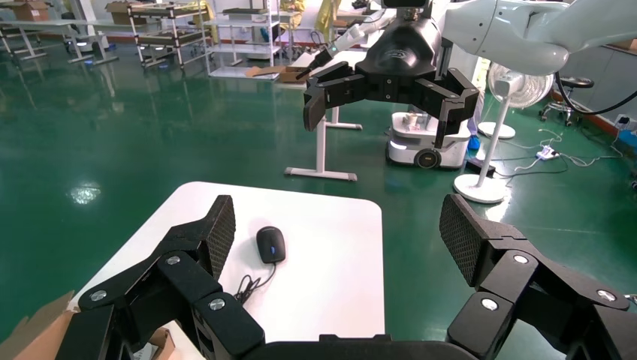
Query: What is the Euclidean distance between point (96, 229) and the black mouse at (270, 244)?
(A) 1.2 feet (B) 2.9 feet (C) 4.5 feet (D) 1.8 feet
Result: (C) 4.5 feet
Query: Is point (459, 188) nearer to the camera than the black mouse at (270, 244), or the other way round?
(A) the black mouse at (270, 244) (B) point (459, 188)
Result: (A) the black mouse at (270, 244)
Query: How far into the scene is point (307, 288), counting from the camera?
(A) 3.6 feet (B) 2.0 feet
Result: (B) 2.0 feet
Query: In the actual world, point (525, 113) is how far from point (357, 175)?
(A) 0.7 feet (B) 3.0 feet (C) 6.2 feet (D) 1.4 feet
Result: (C) 6.2 feet
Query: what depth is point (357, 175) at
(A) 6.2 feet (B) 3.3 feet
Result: (A) 6.2 feet
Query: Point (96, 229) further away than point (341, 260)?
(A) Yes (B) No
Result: (A) Yes
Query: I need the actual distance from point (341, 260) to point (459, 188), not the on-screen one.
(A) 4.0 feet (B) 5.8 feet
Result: (A) 4.0 feet
